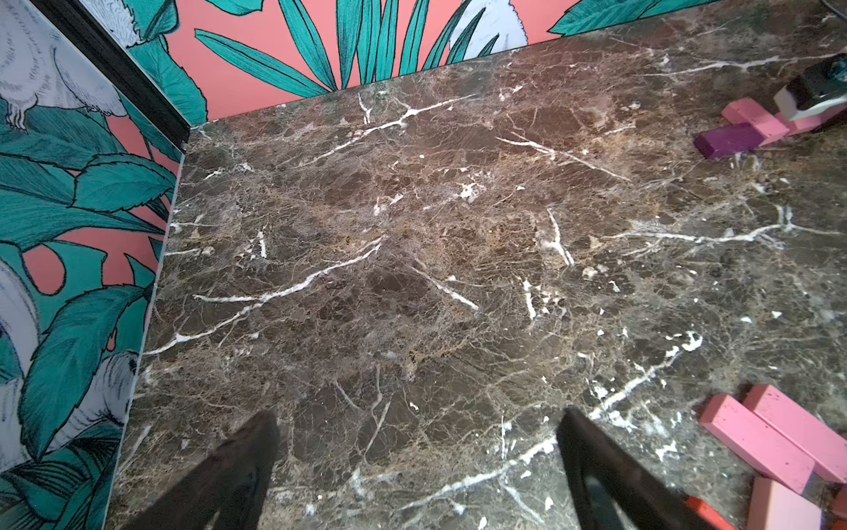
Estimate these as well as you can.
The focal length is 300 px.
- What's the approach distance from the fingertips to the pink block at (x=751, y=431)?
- 8.6 cm.
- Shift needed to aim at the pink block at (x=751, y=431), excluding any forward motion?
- Right: 26.0 cm and down: 12.9 cm.
